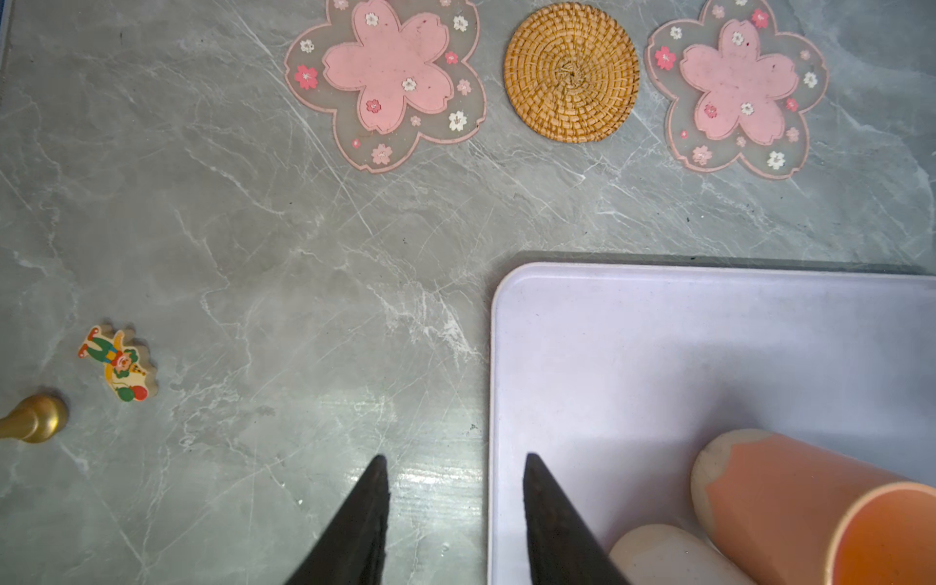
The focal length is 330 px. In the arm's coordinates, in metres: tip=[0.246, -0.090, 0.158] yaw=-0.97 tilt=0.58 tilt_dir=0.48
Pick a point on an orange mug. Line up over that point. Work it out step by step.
Orange mug: pixel (814, 518)
Going straight down, the gripper lands at: (442, 383)
Error right in the picture ~ 0.180 m
Error up in the picture ~ -0.049 m
Picture right, in the arm's axes = (cos(yaw), sin(yaw)) = (cos(-0.97), sin(-0.97)) = (0.565, -0.825)
Picture up, in the arm's axes = (-sin(yaw), cos(yaw)) = (0.825, 0.565)
Move = error right * picture right + error up * picture up = 0.180 * (0.565, -0.825) + (-0.049) * (0.825, 0.565) = (0.061, -0.176) m
New position = tip + move = (0.246, -0.090) + (0.061, -0.176) = (0.307, -0.266) m
Length of the move = sqrt(0.061**2 + (-0.176)**2) = 0.186 m
Lined up before the move (within 0.02 m)? 0.186 >= 0.02, so no
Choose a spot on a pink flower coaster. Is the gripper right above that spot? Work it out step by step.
Pink flower coaster: pixel (742, 76)
Going straight down, the gripper lands at: (442, 383)
Error right in the picture ~ 0.247 m
Error up in the picture ~ 0.230 m
Picture right, in the arm's axes = (cos(yaw), sin(yaw)) = (cos(-0.97), sin(-0.97)) = (0.565, -0.825)
Picture up, in the arm's axes = (-sin(yaw), cos(yaw)) = (0.825, 0.565)
Move = error right * picture right + error up * picture up = 0.247 * (0.565, -0.825) + 0.230 * (0.825, 0.565) = (0.329, -0.074) m
New position = tip + move = (0.246, -0.090) + (0.329, -0.074) = (0.575, -0.164) m
Length of the move = sqrt(0.329**2 + (-0.074)**2) = 0.337 m
Lined up (within 0.02 m)? 0.337 >= 0.02, so no
